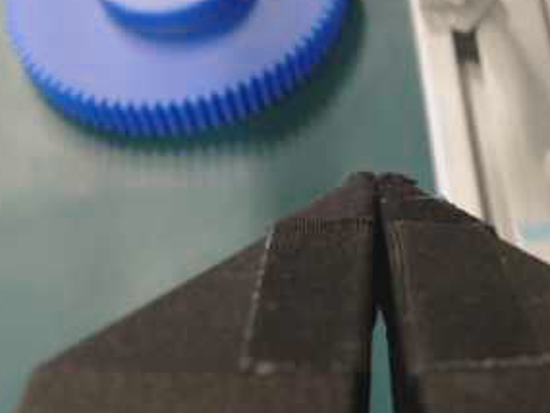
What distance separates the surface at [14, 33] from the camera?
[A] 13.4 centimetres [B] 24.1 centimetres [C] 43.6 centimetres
[C]
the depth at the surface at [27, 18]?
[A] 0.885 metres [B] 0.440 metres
[B]
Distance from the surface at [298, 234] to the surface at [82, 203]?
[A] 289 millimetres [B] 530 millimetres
[A]
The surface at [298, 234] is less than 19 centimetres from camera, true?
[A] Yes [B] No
[A]
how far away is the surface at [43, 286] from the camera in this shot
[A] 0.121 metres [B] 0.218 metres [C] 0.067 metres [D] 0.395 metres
[D]
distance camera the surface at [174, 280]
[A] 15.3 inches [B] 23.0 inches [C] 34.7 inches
[A]
